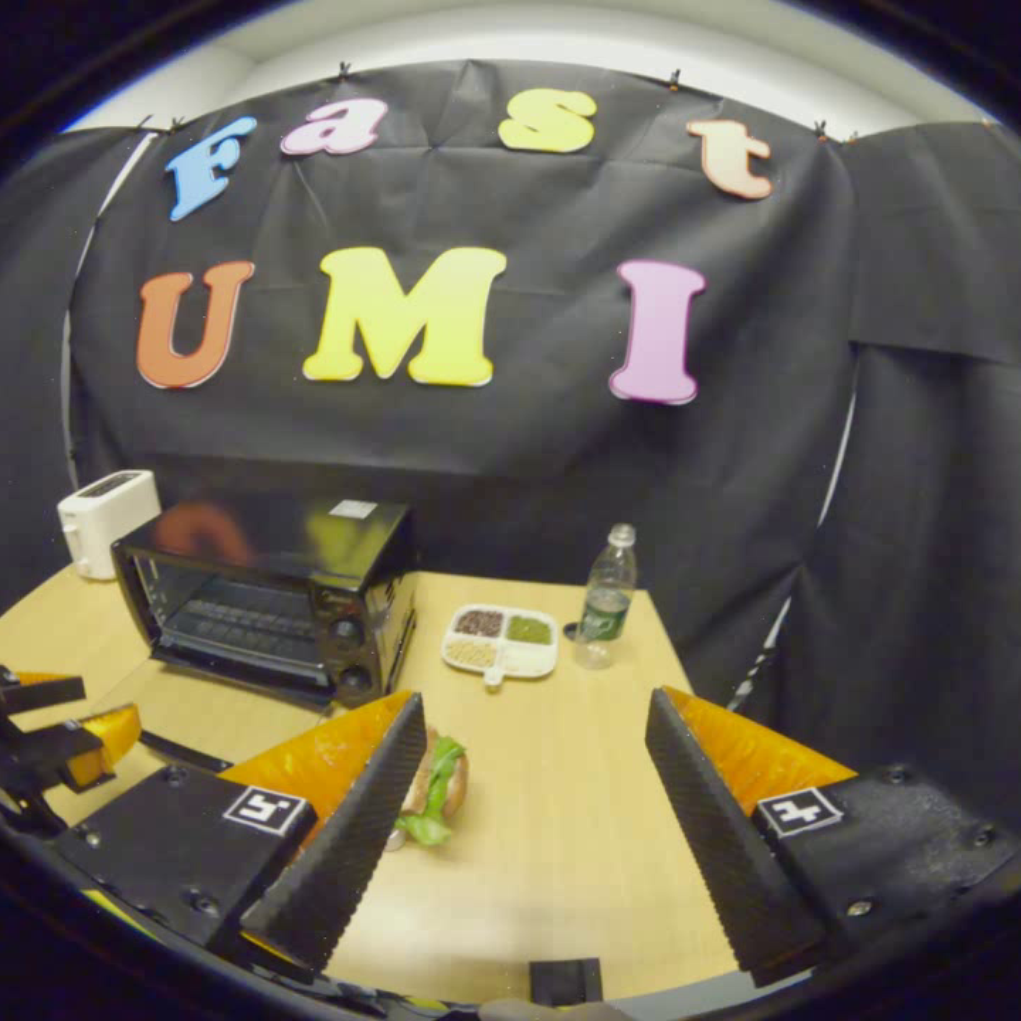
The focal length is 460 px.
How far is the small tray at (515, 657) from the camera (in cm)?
60.8
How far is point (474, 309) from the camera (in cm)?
73.4
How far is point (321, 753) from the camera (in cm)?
9.4
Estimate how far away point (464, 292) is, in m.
0.72
